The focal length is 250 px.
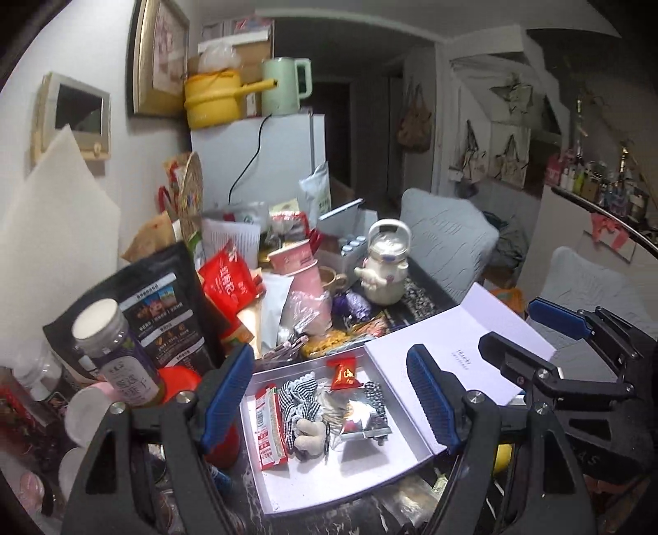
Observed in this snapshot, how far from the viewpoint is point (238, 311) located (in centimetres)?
44.2

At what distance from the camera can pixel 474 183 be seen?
5.971 feet

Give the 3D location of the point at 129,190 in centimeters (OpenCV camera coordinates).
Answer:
(-49.1, -21.7, 45.5)

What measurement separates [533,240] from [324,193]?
1.60 m

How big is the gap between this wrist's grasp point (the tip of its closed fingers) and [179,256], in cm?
25.1

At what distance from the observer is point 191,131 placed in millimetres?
713

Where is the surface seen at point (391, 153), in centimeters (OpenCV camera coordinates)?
(78.7, -154.0, 277.2)

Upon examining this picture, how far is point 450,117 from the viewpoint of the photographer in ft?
4.92

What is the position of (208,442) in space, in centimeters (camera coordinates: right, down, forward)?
(-3.8, 5.2, 6.1)

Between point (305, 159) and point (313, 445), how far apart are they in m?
0.91

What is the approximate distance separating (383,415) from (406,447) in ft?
0.22

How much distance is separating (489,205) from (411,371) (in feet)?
8.12

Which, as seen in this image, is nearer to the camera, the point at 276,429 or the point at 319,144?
the point at 276,429

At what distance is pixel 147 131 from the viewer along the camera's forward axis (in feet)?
1.68

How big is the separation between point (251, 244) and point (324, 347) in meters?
0.25

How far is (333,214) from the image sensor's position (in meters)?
0.61

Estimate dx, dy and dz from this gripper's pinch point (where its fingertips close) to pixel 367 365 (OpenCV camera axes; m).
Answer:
(0.069, 0.116, 0.287)

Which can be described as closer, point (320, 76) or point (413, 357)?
point (413, 357)

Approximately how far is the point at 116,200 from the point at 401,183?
8.659 ft

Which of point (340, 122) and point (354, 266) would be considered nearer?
point (354, 266)

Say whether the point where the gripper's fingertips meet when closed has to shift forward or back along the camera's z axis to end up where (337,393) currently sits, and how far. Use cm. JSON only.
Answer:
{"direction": "forward", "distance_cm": 21.3}

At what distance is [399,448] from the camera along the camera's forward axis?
301 millimetres

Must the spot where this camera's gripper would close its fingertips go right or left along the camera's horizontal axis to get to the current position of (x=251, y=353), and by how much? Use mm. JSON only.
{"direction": "left", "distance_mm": 37}

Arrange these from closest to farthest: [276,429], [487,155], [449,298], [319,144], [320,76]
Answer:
[276,429], [449,298], [319,144], [487,155], [320,76]

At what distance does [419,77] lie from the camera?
1.60m

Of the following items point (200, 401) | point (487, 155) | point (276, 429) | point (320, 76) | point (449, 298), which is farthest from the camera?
point (320, 76)

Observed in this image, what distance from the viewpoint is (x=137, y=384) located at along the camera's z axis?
7.06 inches
